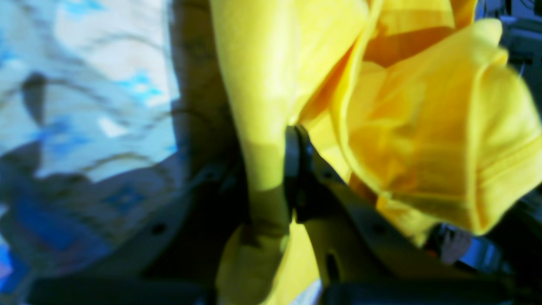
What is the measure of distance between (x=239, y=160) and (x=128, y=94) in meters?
0.046

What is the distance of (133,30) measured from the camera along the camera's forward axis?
0.261 feet

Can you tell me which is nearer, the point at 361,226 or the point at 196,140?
the point at 361,226

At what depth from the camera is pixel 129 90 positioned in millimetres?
82

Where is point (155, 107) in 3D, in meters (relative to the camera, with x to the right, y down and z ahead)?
(-0.044, -0.017, 0.089)

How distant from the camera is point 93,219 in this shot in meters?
0.082

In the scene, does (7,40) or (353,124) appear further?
(353,124)

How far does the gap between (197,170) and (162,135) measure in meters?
0.022

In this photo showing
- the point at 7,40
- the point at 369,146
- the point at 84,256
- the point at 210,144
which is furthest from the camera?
the point at 369,146

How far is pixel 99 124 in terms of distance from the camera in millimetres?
78

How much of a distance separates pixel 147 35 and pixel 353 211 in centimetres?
9.1

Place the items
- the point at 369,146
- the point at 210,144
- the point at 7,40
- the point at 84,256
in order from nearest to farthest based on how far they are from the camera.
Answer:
the point at 7,40 → the point at 84,256 → the point at 210,144 → the point at 369,146

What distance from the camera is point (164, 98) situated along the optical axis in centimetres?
9.1

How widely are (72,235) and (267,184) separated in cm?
6.9

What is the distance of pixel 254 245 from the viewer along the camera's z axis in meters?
0.107

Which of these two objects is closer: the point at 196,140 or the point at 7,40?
the point at 7,40

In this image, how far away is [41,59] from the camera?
66mm

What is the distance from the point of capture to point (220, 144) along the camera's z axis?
113mm

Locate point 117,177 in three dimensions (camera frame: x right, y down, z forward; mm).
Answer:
(-55, 9, 85)

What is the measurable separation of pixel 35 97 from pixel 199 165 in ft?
0.189

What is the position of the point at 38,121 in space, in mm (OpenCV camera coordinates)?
(-67, -9, 68)

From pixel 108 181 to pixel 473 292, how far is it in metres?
0.104

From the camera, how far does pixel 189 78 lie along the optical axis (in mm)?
96
